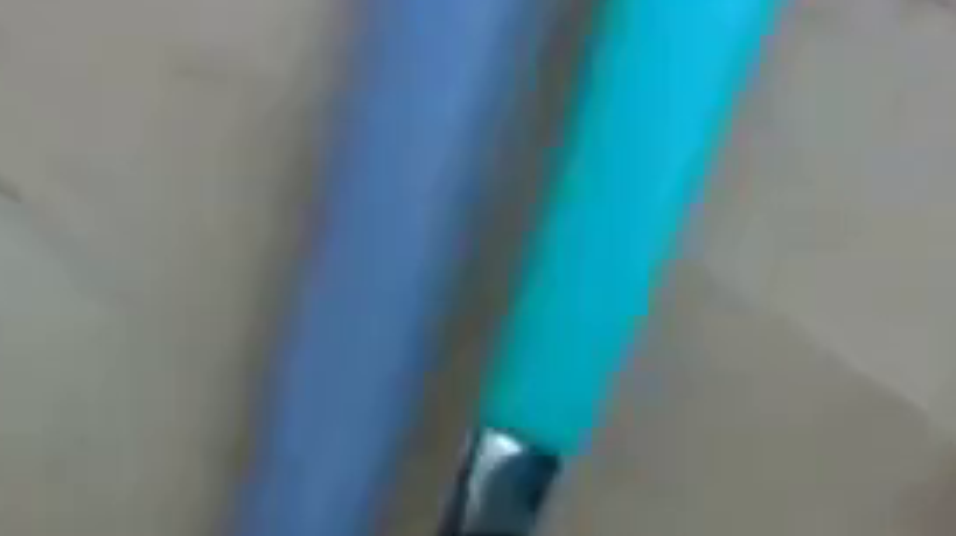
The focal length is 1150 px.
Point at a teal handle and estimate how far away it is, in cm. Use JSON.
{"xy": [663, 131], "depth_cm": 9.7}
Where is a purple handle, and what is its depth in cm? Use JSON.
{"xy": [383, 232], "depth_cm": 11.2}
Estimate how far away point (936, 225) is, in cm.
11.4
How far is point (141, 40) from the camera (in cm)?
12.2
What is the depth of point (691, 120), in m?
0.10
